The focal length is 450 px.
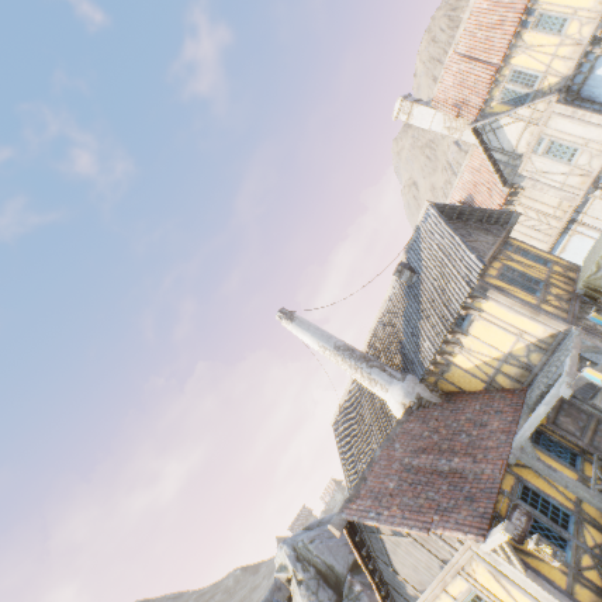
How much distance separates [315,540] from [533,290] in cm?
1323

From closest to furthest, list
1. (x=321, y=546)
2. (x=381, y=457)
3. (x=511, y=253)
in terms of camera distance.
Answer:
(x=381, y=457) → (x=511, y=253) → (x=321, y=546)

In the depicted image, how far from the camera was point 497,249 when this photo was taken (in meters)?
18.7

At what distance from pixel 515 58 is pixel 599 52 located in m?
3.26

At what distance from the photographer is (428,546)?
509 inches

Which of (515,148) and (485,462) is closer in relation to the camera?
(485,462)

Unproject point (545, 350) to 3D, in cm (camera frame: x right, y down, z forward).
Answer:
(767, 140, 1579)

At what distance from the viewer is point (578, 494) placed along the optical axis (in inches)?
548

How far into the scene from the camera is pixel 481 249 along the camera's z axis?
698 inches

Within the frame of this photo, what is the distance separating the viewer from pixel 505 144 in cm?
2340

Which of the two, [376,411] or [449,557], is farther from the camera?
[376,411]

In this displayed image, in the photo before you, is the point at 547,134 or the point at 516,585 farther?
the point at 547,134

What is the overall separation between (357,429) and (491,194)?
48.7 ft

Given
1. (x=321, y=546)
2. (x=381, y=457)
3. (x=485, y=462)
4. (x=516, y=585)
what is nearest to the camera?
(x=516, y=585)

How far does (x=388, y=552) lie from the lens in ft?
45.3

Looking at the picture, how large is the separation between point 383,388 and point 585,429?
6215mm

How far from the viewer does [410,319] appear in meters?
19.1

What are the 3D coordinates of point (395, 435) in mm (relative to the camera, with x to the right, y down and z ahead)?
(3110, 4387, 16587)

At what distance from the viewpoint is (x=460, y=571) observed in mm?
12584

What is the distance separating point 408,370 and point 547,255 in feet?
24.5

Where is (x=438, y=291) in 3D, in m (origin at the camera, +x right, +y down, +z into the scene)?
(4.95, -0.51, 17.42)

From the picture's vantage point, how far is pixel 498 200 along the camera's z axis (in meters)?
25.6

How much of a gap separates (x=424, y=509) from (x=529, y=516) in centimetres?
237
